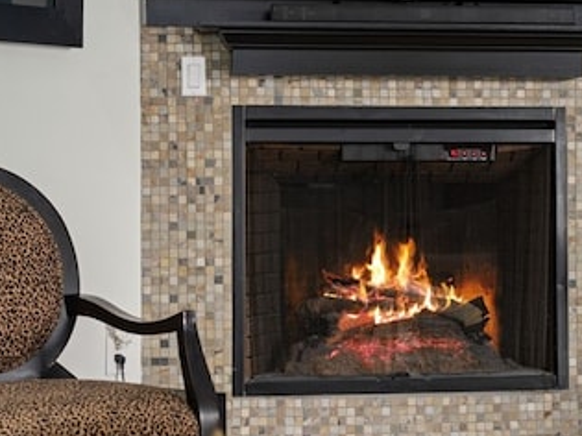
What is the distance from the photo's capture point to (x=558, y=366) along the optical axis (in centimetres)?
443

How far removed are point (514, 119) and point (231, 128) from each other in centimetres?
81

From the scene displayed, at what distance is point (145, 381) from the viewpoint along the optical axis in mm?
4320

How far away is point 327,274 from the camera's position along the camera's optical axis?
4.45 meters

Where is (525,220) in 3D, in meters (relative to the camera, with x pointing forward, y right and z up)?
(4.47, 0.69, -0.01)

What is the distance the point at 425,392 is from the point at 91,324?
0.97 m

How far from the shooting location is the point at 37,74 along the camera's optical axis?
4.14 metres

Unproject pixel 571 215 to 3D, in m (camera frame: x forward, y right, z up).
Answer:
(4.42, 0.82, 0.01)

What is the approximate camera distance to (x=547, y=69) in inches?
171

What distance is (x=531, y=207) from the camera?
14.6ft

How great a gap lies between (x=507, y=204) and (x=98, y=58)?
49.1 inches

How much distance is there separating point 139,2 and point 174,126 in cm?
36

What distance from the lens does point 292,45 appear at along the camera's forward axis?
426cm

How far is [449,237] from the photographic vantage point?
176 inches

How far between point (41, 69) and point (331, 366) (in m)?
1.17

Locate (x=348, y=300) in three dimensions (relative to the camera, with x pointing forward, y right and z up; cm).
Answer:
(446, 17, -24)

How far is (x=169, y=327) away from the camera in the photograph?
347 cm

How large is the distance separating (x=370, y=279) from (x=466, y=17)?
813mm
